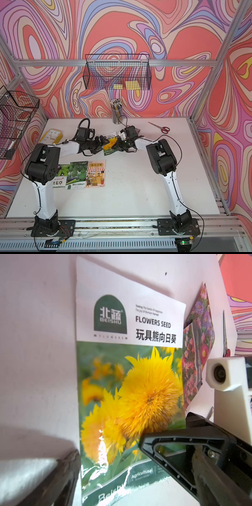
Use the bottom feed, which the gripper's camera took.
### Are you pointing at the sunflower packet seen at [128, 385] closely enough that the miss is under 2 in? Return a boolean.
true

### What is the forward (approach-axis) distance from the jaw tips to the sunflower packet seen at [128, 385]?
~43 mm

